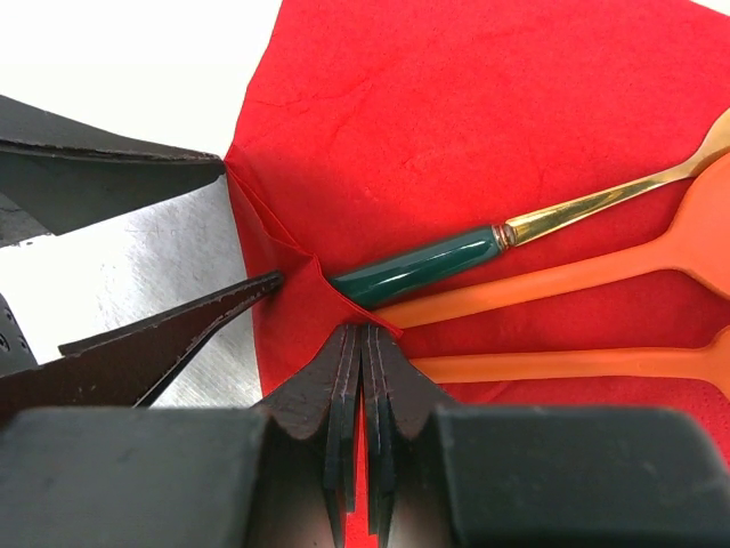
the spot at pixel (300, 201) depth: 16 cm
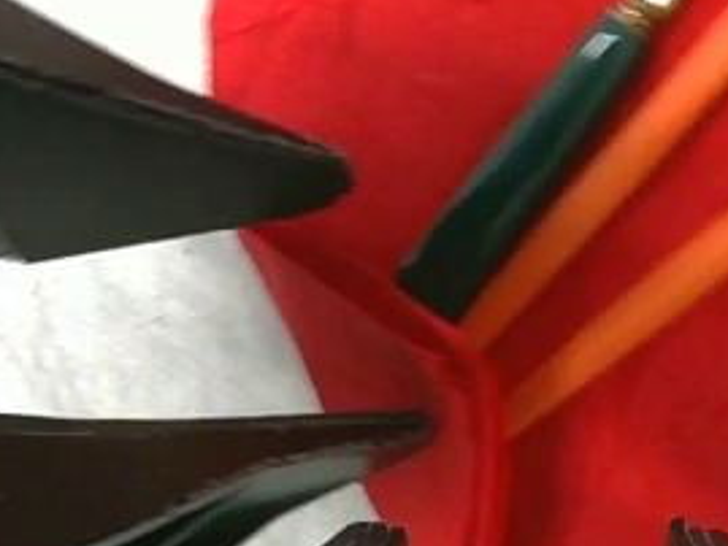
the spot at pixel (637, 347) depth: 18 cm
